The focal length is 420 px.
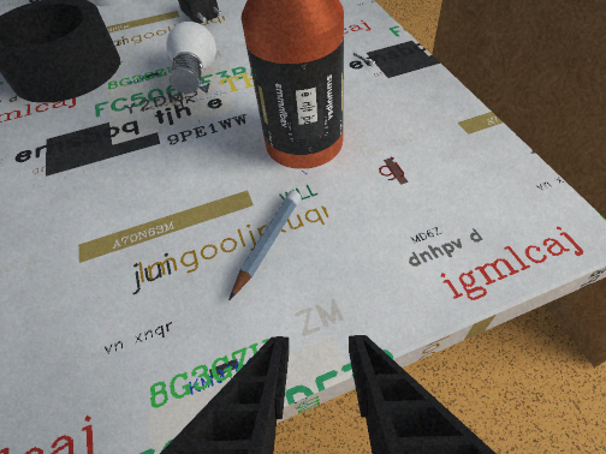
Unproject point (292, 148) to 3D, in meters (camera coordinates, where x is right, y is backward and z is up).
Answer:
(-0.007, -0.297, 0.057)

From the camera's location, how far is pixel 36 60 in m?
0.351

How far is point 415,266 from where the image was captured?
25.9 cm

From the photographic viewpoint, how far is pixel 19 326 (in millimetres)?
256

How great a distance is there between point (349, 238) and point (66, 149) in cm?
24.6

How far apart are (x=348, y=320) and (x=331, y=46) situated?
0.161m

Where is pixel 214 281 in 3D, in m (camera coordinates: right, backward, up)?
(-0.055, -0.264, -0.034)

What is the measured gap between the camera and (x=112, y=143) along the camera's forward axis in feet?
1.134

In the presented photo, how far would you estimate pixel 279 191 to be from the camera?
30.3 cm

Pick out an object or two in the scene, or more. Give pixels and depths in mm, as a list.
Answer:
- bulb (189, 54): 356 mm
- charger (198, 5): 436 mm
- pencil (266, 242): 267 mm
- bottle (295, 47): 232 mm

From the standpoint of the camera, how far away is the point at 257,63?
0.251 meters

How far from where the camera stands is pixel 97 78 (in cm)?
38.9

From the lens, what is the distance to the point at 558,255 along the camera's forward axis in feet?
0.840
